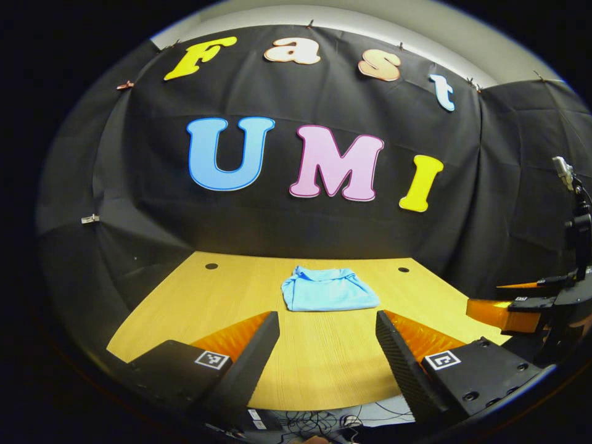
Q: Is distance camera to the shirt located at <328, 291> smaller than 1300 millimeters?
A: yes
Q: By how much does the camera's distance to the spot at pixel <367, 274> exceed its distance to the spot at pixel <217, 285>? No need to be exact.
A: around 135 millimeters
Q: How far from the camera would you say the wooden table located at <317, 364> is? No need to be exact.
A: around 301 millimeters
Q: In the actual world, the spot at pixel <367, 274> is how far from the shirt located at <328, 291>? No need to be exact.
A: around 218 millimeters
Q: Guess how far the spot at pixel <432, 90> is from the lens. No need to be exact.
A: around 598 millimeters
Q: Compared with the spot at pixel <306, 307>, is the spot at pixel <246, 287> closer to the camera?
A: no
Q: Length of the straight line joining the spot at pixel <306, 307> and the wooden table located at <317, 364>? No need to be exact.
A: around 203 millimeters
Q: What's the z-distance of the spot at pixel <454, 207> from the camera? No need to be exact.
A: around 768 millimeters
